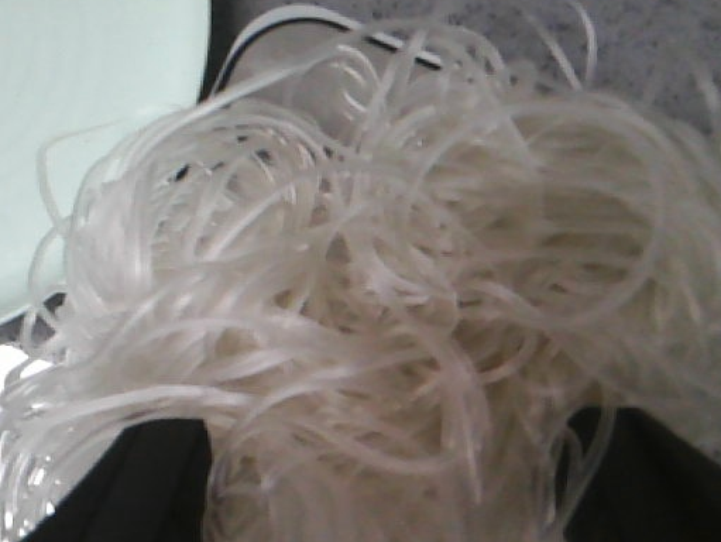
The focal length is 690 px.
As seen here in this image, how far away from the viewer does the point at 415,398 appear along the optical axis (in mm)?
108

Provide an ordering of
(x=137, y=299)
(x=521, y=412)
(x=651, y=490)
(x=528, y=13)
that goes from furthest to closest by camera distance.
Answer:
(x=528, y=13) → (x=137, y=299) → (x=521, y=412) → (x=651, y=490)

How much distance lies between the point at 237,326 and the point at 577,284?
0.06m

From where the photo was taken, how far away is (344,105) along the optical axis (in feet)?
0.61

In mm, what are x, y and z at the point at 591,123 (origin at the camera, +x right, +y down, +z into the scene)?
(46, -29, 139)

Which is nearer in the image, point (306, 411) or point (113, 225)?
point (306, 411)

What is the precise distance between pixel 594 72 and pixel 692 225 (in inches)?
3.93

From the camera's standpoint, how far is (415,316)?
0.376ft

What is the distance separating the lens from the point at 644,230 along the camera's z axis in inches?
4.95

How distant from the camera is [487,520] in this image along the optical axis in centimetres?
10.1

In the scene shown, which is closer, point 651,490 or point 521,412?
point 651,490

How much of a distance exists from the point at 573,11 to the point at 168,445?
185mm

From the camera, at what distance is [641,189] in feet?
0.43

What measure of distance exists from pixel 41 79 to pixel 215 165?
9.9 cm

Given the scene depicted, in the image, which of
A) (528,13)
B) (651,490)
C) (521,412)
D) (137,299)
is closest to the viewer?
(651,490)

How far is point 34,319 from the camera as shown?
0.20 metres

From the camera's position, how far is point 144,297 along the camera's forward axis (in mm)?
125

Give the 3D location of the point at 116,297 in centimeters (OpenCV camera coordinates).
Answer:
(-4.5, 0.5, 12.9)

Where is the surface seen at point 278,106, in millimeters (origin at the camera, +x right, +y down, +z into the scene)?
(-21, -42, 180)

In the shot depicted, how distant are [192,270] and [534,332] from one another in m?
0.06

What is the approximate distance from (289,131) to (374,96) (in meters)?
0.04

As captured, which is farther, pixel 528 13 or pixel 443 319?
pixel 528 13

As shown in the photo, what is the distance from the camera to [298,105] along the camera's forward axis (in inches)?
7.32
